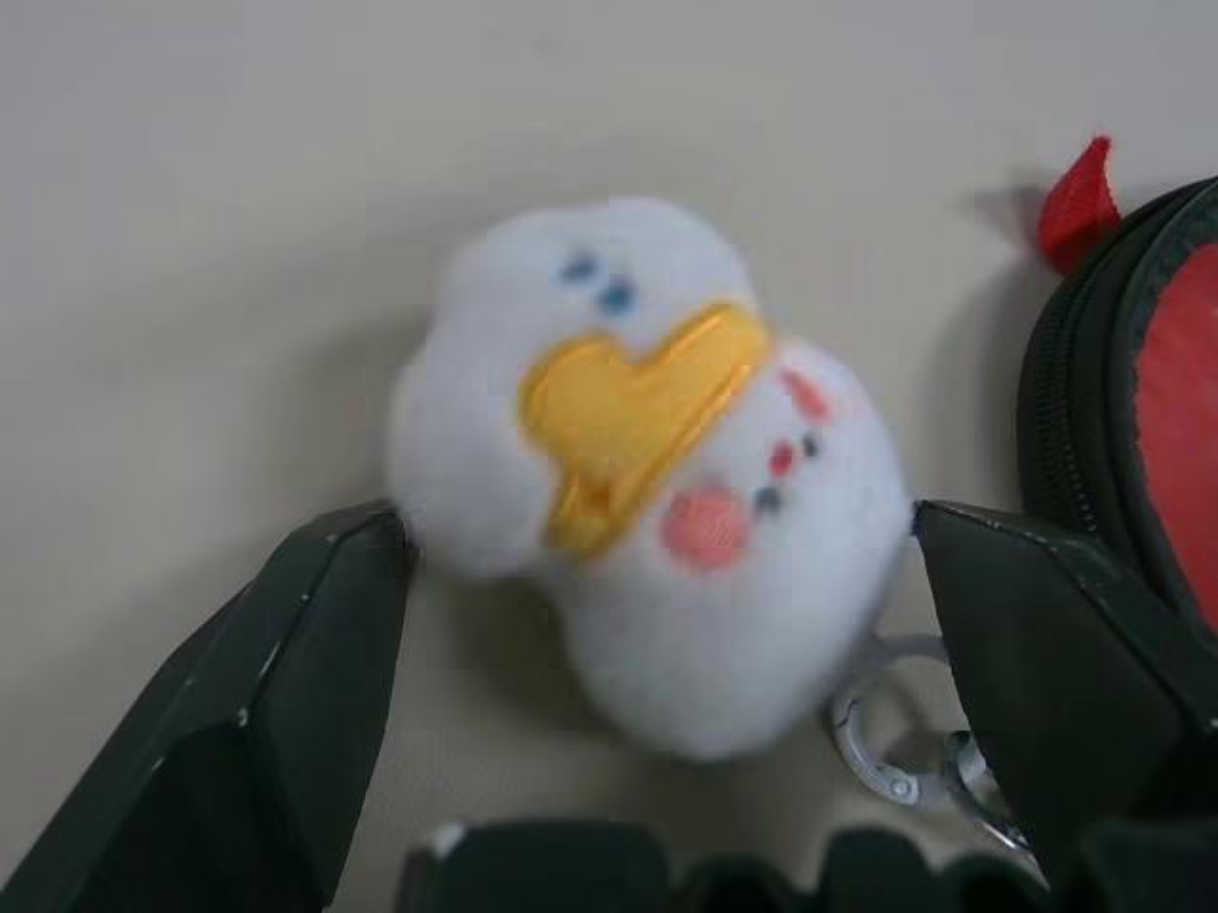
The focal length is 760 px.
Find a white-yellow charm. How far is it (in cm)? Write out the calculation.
Location: (657, 506)
Edges: (441, 280), (855, 644)
Span in pixels = √((855 - 441)² + (644 - 280)²) = 551 px
Physical span ≈ 6.7 cm
Depth = focal length · physical span / span in pixels = 760 · 6.7 / 551 = 9.2 cm
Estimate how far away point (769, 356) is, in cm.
9.6
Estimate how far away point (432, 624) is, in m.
0.10
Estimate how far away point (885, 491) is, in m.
0.10
